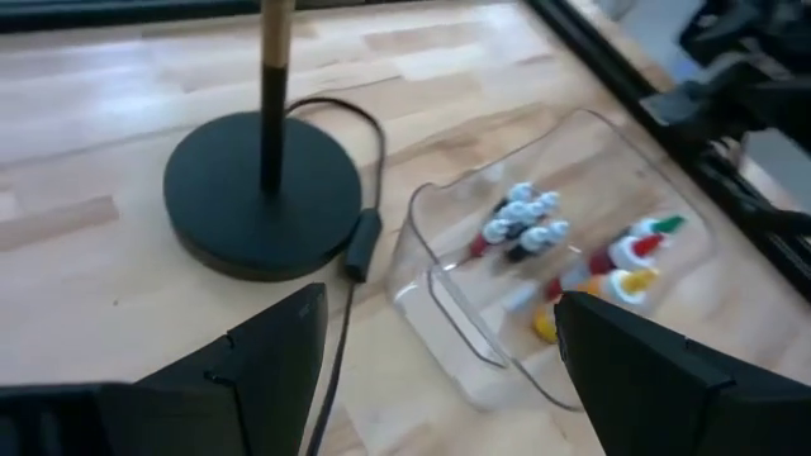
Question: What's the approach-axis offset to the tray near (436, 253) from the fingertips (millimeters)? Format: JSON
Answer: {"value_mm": 253}

